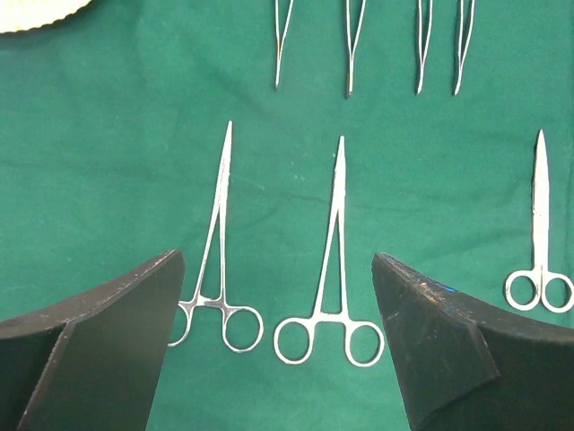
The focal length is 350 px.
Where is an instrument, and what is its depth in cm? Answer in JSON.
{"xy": [319, 316], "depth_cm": 24.2}
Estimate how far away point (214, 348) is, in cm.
23.6
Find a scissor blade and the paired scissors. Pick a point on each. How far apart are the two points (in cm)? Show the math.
Scissor blade: at (541, 188), depth ≈ 26.2 cm
Paired scissors: at (539, 274), depth ≈ 25.6 cm
Offset in the image plane ≈ 6.4 cm
Depth offset = 26.2 - 25.6 = 0.6 cm
Total distance = sqrt(offset in the image plane^2 + depth offset^2) = sqrt(6.4^2 + 0.6^2) = 6.4 cm
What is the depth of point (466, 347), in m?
0.07
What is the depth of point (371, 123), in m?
0.26
